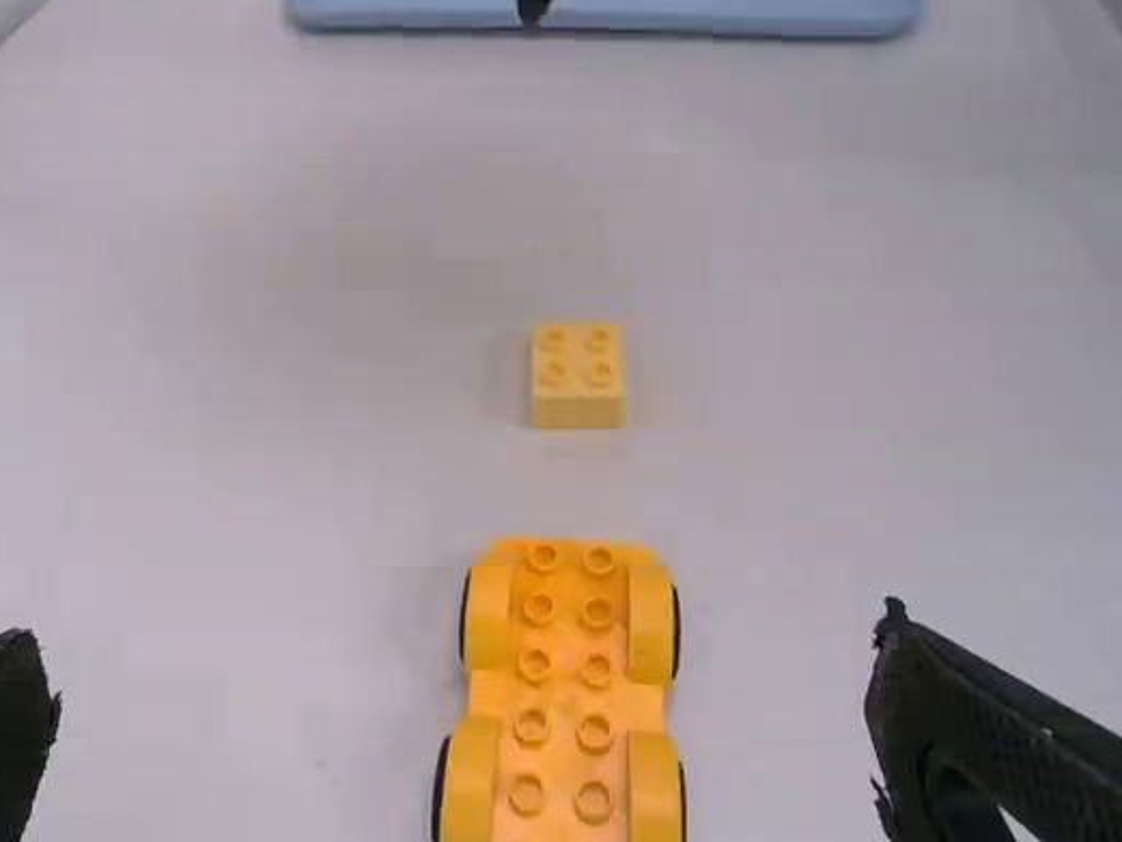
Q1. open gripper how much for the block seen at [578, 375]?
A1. Something like 0.032 meters.

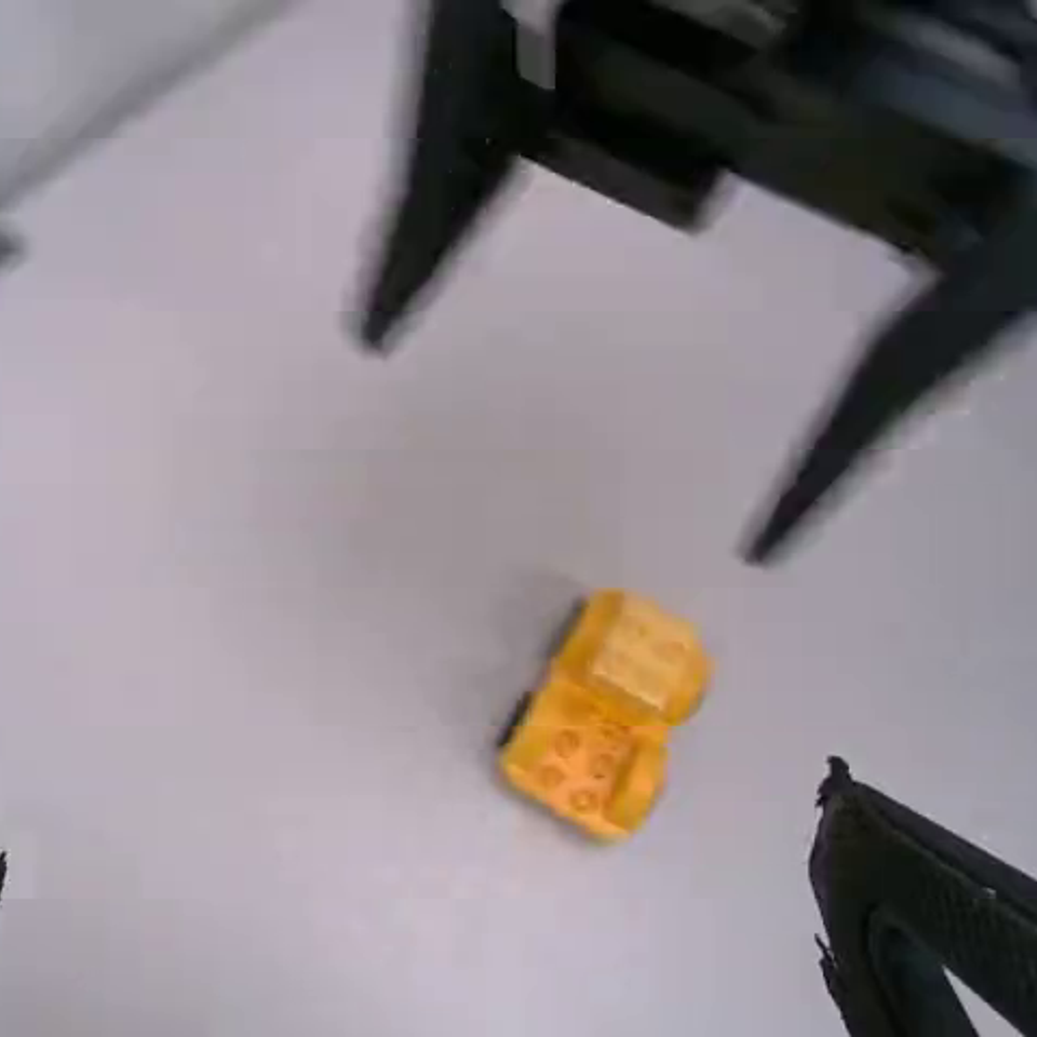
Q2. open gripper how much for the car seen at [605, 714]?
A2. Something like 0.055 meters.

